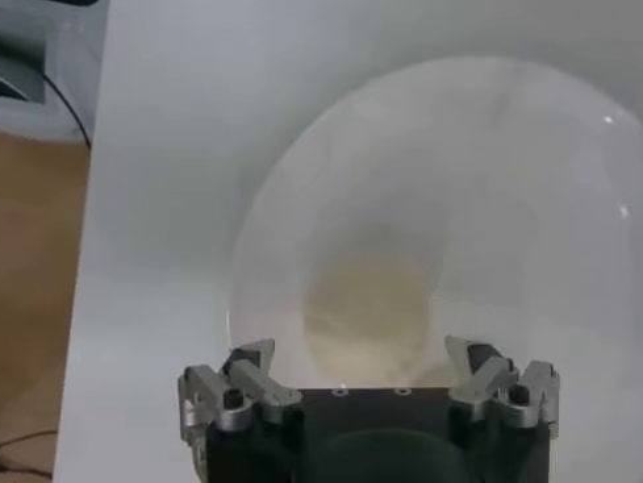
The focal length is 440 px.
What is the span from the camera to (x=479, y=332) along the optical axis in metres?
0.29

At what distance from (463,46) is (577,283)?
176 mm

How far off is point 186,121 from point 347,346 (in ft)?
0.56

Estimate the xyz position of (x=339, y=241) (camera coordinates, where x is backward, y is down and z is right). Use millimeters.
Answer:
(-275, 0, 12)

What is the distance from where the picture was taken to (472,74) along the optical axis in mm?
272

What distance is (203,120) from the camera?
10.57 inches

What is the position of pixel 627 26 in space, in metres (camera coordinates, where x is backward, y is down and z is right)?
(-0.289, -0.147, 0.211)

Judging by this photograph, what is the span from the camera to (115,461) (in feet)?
0.89

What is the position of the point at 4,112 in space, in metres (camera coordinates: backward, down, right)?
(-0.758, -0.217, -0.533)

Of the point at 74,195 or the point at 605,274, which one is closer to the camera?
the point at 605,274

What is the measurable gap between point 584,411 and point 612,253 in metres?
0.11

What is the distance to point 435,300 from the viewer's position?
0.28 m

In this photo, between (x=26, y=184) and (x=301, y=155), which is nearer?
(x=301, y=155)

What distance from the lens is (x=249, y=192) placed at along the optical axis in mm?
272

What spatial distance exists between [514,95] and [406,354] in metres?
0.18

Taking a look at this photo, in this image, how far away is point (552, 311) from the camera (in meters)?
0.29

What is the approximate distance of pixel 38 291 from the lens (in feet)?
3.25

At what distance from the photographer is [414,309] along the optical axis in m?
0.28

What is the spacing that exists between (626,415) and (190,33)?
387 millimetres

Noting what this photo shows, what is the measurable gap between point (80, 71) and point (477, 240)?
766 millimetres
